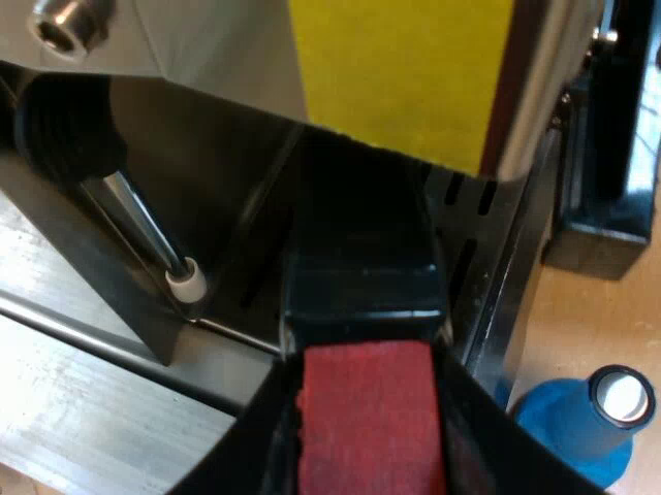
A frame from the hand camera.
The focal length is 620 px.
| the surface at (363, 463) z distance from camera | 3.3 inches |
| the surface at (170, 408) observed depth | 9.7 inches |
| depth to the surface at (59, 192) | 6.6 inches |
| the surface at (153, 362) depth value | 10.0 inches |
| closest to lens, the surface at (501, 335) or the surface at (300, 325) | The surface at (300, 325) |
| sensor-to-surface at (385, 388) distance | 3.5 inches |
